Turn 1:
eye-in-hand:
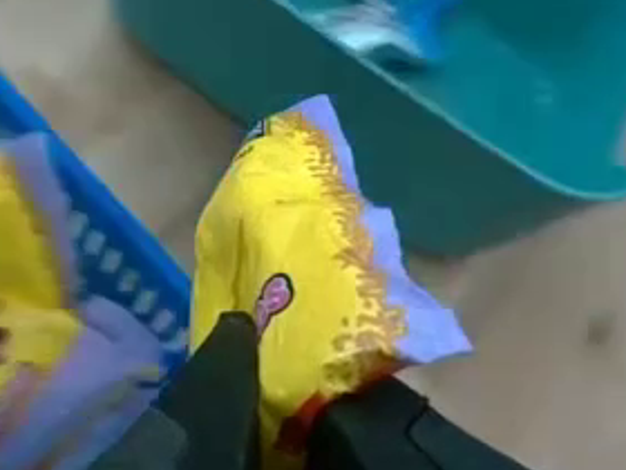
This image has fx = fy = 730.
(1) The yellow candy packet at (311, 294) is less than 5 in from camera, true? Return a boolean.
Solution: True
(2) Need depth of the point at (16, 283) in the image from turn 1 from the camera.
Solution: 6.4 in
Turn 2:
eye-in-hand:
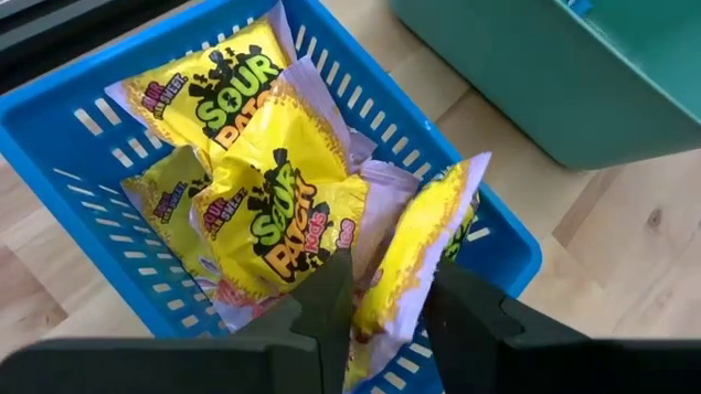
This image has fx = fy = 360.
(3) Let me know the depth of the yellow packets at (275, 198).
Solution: 4.3 in
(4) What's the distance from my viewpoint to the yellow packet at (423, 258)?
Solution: 3.5 in
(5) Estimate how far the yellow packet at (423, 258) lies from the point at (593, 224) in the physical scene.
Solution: 7.0 in
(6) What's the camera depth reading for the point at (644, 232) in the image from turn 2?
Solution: 8.6 in
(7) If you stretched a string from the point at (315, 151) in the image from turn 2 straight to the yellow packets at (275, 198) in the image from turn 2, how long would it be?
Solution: 0.8 in
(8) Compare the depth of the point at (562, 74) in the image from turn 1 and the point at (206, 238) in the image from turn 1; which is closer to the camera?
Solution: The point at (206, 238) in the image from turn 1
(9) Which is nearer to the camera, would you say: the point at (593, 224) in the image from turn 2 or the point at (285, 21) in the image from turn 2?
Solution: The point at (285, 21) in the image from turn 2
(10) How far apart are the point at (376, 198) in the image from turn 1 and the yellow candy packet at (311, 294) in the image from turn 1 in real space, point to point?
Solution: 6.7 in
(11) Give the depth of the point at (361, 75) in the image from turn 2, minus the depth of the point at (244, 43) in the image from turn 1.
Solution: -3.4 in
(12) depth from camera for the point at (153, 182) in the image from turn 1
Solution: 9.8 in
